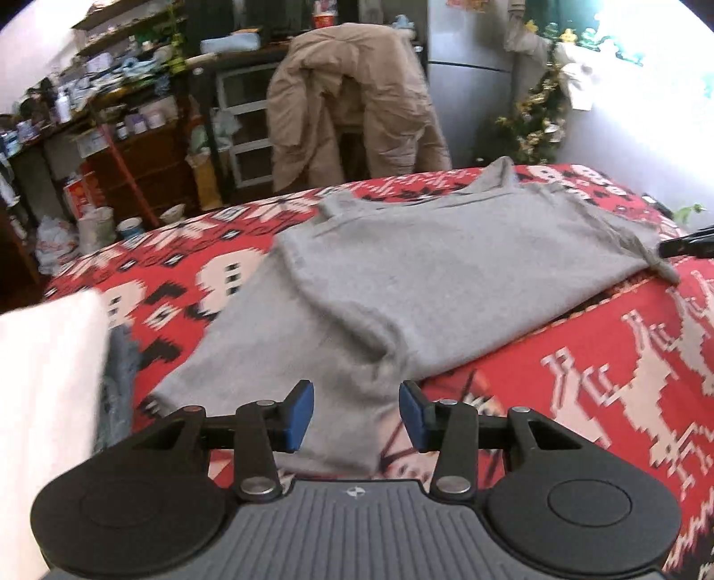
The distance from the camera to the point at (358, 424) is 7in.
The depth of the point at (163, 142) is 45in.
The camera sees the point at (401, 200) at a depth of 15in.
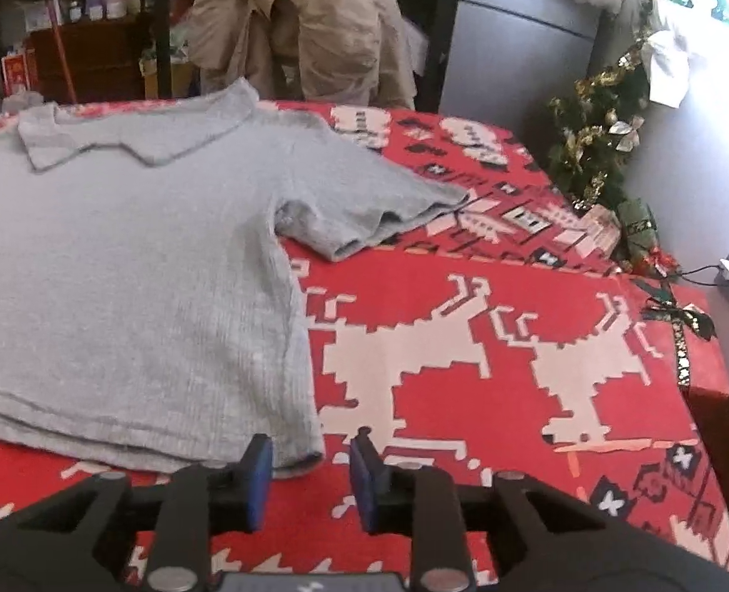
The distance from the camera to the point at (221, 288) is 9in.
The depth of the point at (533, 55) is 52in.
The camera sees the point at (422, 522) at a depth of 3in.
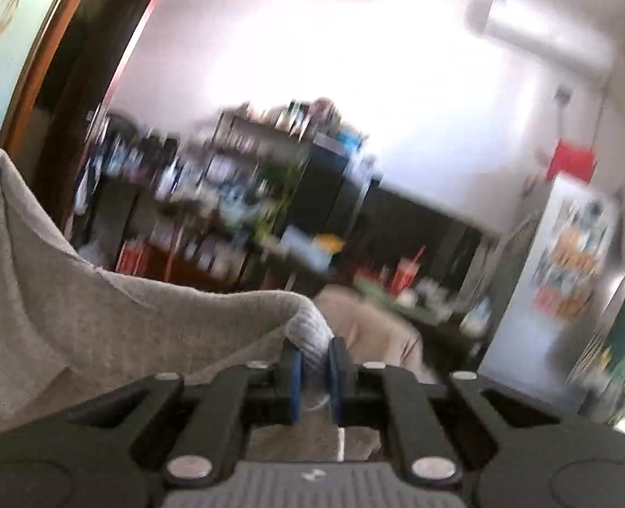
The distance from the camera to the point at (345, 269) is 70in.
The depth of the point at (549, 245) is 54in.
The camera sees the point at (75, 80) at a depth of 94in.
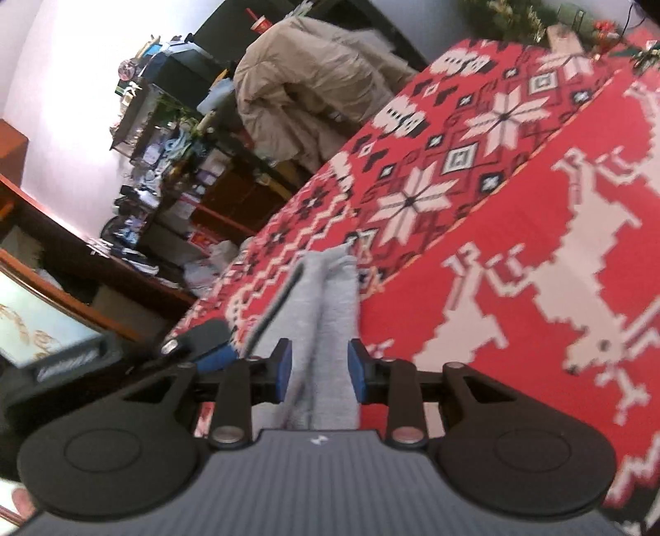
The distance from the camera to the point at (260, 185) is 67in.
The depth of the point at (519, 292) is 6in.
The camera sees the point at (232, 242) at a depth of 78in.
